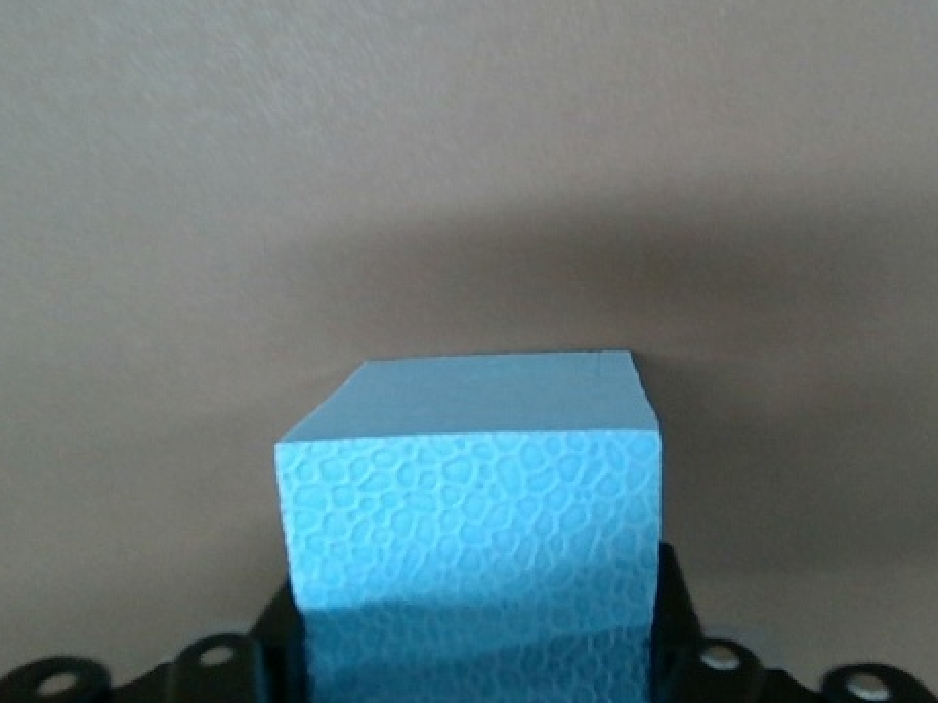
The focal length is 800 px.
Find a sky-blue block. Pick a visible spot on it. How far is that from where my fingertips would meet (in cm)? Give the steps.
Where the fingertips would meet: pixel (491, 579), depth: about 16.4 cm
Sky-blue block: pixel (474, 497), depth: about 12.6 cm
Ahead = object depth - fingertip depth = 12.6 - 16.4 = -3.8 cm
Right of the fingertips: about 0.0 cm
Down from the fingertips: about -2.8 cm
Total distance = sqrt(ahead^2 + right^2 + down^2) = sqrt((-3.8)^2 + 0.0^2 + (-2.8)^2) = 4.7 cm
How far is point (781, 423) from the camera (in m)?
0.179
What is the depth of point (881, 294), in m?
0.175
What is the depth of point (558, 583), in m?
0.128
